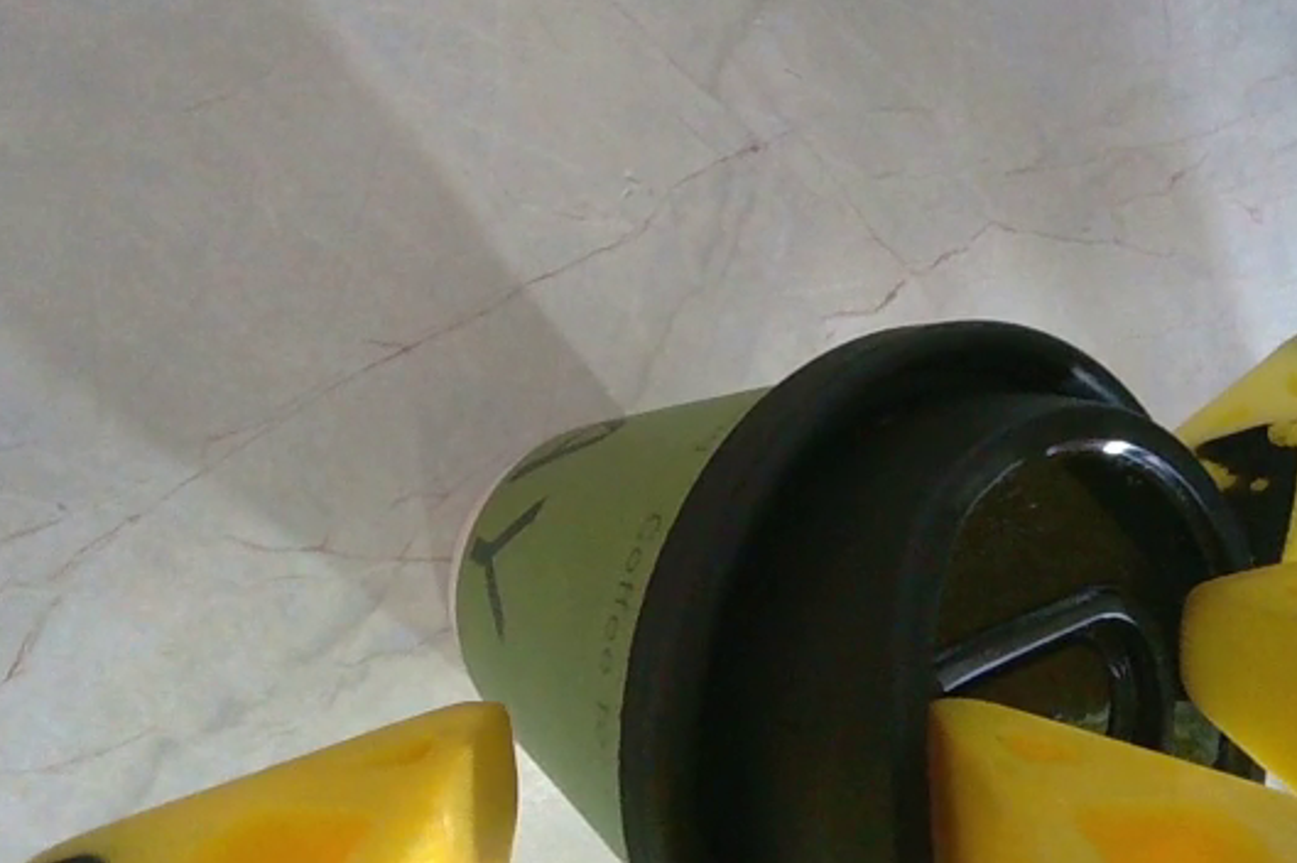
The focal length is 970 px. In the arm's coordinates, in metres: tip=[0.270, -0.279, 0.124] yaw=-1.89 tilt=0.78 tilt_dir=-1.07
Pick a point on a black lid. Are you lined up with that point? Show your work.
Black lid: pixel (780, 609)
Where the gripper would land if lowered vertically: (712, 754)
Gap right in the image ≈ 0.003 m
Gap up in the image ≈ 0.015 m
Image right, in the arm's axes = (cos(yaw), sin(yaw)) = (cos(-1.89), sin(-1.89)) = (-0.314, -0.949)
Image up, in the arm's axes = (-sin(yaw), cos(yaw)) = (0.949, -0.314)
Move = gap right · image right + gap up · image up = 0.003 · (-0.314, -0.949) + 0.015 · (0.949, -0.314) = (0.013, -0.008) m
Goal = tip + move = (0.270, -0.279) + (0.013, -0.008) = (0.283, -0.287) m
Length of the move = √(0.013² + (-0.008)²) = 0.015 m
Lined up (within 0.02 m)? 0.015 < 0.02, so yes
